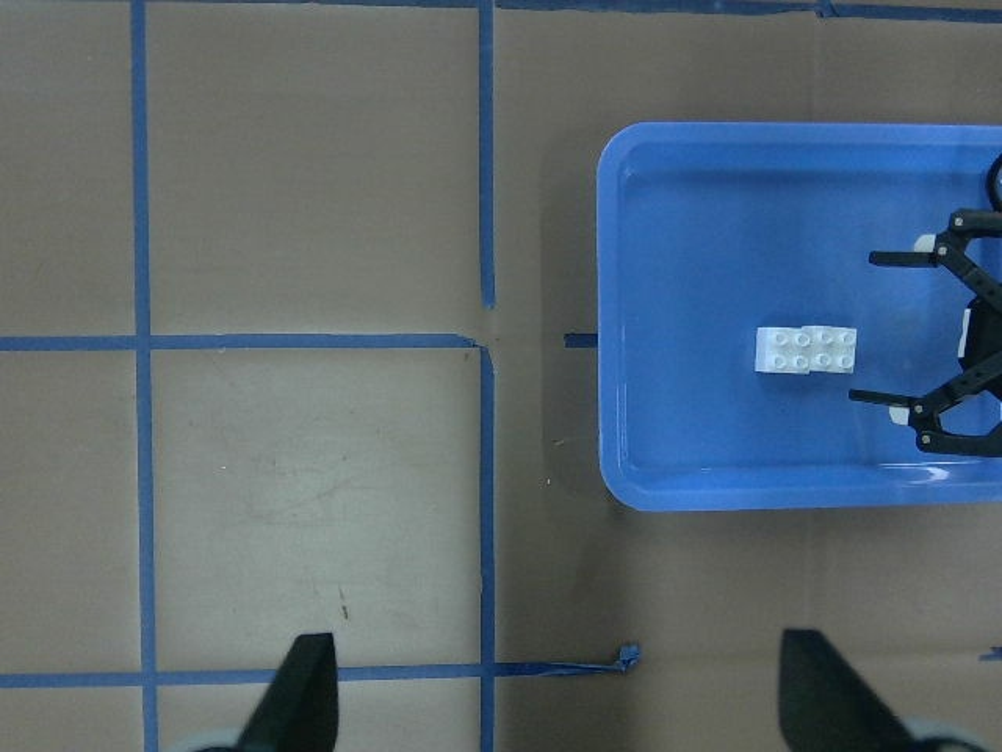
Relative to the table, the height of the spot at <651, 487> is 2.6 cm.
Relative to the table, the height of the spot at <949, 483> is 2.6 cm.
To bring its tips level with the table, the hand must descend 36.6 cm.
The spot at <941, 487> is 3.0 cm above the table.
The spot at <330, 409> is 0.0 cm above the table.
